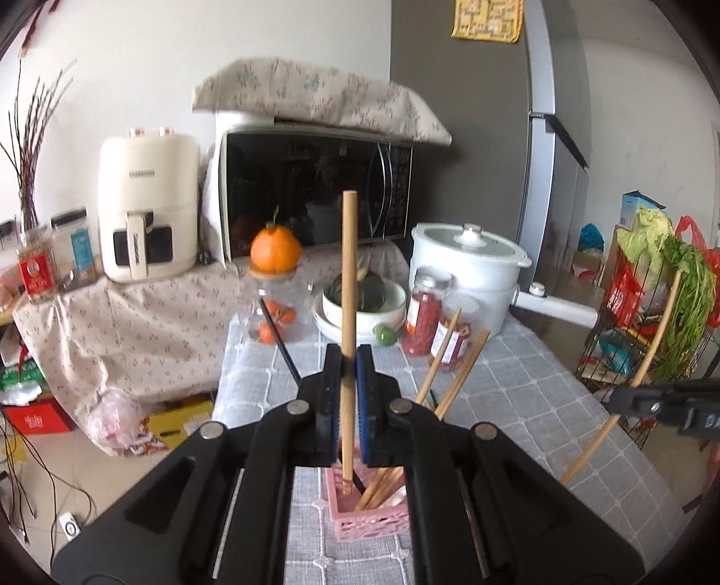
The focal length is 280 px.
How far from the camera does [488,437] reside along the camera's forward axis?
0.199 feet

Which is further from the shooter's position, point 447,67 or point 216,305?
point 447,67

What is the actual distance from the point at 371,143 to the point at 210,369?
0.609 metres

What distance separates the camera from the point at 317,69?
0.407 metres

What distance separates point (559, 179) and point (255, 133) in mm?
727

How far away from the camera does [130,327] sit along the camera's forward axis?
16.64 inches

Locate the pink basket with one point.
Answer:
[369, 524]

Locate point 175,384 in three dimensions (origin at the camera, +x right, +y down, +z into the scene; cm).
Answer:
(-35.9, 20.9, 46.8)

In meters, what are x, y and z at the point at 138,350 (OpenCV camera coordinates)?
(-0.429, 0.138, 0.437)

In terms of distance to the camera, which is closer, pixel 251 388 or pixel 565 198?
pixel 251 388

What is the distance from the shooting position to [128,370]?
42.4cm

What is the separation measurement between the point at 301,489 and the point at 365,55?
1165 millimetres

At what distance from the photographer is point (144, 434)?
43.3 centimetres

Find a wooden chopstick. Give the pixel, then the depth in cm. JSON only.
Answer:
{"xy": [348, 324], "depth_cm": 12.4}

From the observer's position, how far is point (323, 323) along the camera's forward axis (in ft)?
1.509

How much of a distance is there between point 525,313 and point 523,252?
29.8 centimetres

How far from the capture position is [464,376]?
7.37 inches

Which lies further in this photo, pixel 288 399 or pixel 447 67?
pixel 447 67

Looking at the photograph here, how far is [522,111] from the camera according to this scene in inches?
19.41
